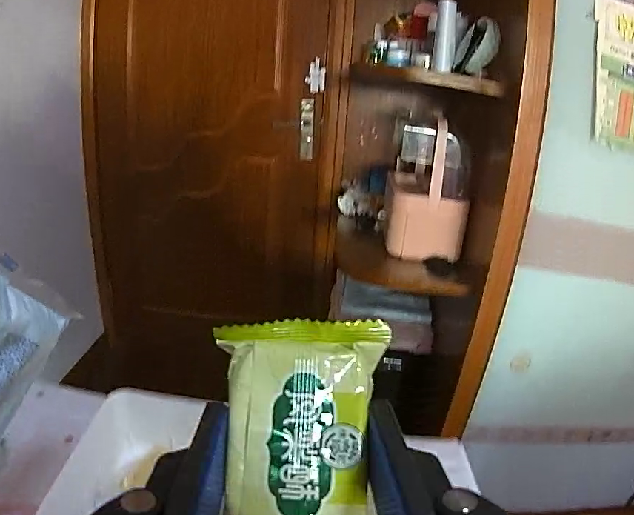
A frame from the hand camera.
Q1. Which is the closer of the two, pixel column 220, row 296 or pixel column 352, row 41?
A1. pixel column 352, row 41

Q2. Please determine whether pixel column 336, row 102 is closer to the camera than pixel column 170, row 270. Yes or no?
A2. yes

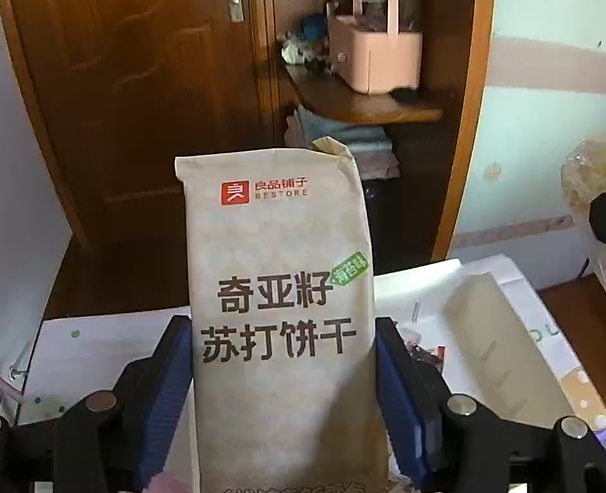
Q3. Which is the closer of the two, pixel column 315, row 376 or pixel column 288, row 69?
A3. pixel column 315, row 376

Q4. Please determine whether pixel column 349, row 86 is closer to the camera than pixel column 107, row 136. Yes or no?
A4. yes

